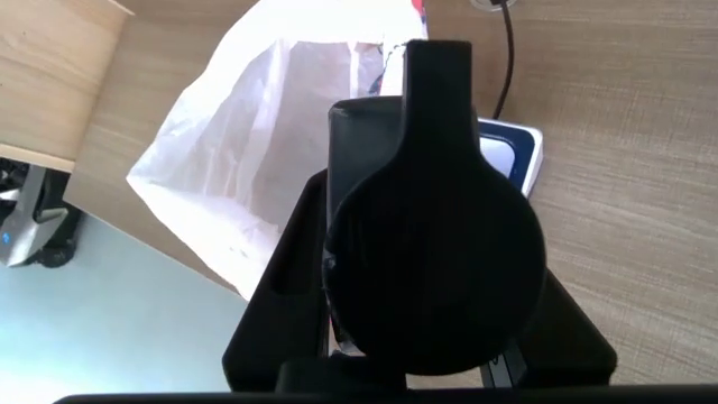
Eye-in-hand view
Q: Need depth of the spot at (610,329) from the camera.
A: 27.8 centimetres.
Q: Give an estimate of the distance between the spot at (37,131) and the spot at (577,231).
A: 74.6 centimetres.
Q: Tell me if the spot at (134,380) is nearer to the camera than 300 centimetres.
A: Yes.
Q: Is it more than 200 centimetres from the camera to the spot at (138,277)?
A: No.
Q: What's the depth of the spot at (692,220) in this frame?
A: 27.2 centimetres.
